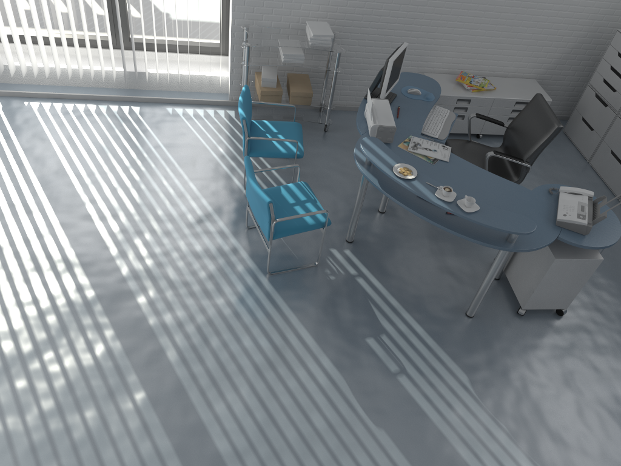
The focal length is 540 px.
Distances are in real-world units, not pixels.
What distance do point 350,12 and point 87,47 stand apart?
2.42 meters

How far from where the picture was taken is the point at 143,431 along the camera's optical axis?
294 cm

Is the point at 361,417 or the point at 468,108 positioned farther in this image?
the point at 468,108

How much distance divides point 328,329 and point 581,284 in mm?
1782

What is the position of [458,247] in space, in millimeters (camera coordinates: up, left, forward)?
(-115, -1190, 4334)

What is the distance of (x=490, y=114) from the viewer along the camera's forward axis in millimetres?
5362

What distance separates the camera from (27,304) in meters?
3.43

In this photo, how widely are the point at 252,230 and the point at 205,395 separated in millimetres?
1415

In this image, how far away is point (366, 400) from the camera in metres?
3.25

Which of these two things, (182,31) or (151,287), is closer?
(151,287)

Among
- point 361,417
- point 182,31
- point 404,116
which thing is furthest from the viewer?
point 182,31

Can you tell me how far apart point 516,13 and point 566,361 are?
3320mm

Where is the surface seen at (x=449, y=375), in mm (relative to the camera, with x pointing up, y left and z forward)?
(-914, -895, 3457)

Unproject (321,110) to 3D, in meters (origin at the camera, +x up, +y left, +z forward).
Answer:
(1.22, -0.11, 5.33)

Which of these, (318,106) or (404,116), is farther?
(318,106)

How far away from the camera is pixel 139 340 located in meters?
3.34

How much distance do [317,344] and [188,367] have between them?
83cm

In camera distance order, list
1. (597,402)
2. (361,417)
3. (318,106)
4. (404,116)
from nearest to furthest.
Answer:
(361,417), (597,402), (404,116), (318,106)

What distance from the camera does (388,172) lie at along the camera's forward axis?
11.2ft

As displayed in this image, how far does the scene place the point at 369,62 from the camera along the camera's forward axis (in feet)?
17.4

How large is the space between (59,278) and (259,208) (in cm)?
142

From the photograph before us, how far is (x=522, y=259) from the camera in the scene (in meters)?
3.86

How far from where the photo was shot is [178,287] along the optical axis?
12.1 ft
